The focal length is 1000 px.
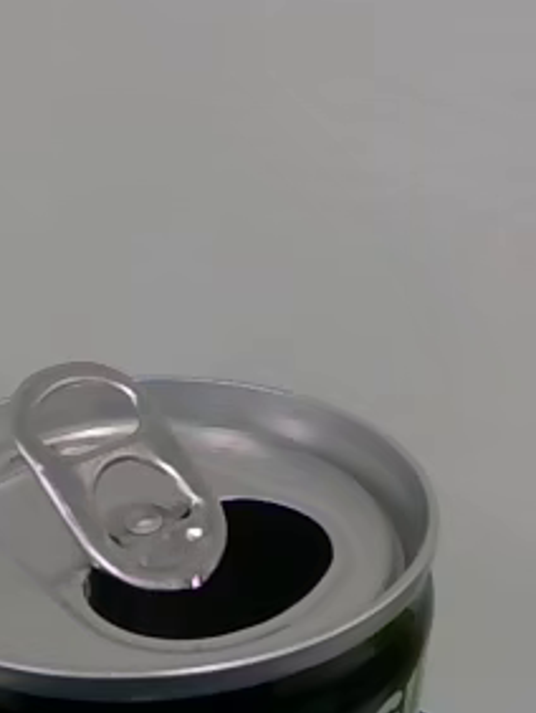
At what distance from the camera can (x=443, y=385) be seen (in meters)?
0.221

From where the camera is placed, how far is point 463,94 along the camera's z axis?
198 mm

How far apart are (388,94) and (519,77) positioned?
28 millimetres

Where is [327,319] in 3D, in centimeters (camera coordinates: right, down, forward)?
(1.2, -0.7, 20.5)

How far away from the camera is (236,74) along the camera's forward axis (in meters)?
0.182

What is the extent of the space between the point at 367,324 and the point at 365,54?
0.053m

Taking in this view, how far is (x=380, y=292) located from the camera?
0.207 meters

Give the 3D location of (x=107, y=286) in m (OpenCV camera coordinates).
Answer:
(-0.031, -0.013, 0.187)

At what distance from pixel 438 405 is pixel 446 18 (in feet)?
0.262

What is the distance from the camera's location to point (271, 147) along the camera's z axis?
0.189 meters

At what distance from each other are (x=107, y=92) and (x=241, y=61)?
2.5cm

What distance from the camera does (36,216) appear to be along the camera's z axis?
179 mm

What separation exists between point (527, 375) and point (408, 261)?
0.042 m

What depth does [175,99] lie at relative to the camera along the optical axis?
0.180 meters

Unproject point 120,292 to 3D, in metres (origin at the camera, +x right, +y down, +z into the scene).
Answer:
(-0.028, -0.012, 0.188)

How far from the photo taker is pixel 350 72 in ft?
0.621

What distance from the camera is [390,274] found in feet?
0.678

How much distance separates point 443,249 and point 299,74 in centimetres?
4.8
